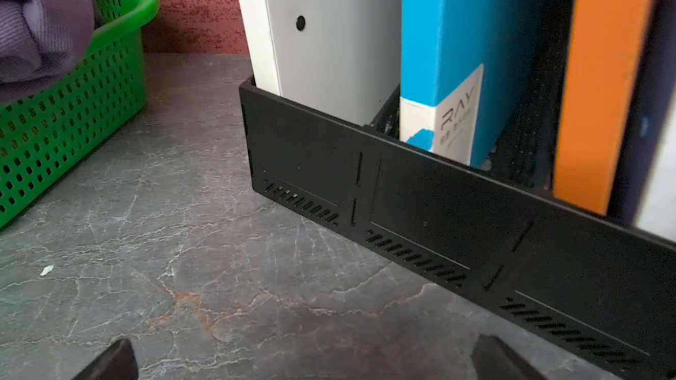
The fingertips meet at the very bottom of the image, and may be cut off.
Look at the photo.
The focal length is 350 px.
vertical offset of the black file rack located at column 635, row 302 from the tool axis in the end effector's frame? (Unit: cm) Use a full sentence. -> In the gripper frame, the vertical correction needed to align with the black file rack located at column 635, row 302 is 2.9 centimetres down.
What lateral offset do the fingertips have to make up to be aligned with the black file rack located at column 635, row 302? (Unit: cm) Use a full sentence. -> The off-center distance of the black file rack located at column 635, row 302 from the gripper centerline is 14.5 centimetres to the right.
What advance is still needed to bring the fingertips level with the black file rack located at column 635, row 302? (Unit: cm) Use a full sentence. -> Counting only the direction the gripper points, the black file rack located at column 635, row 302 is ahead of the jaw tips by 4.9 centimetres.
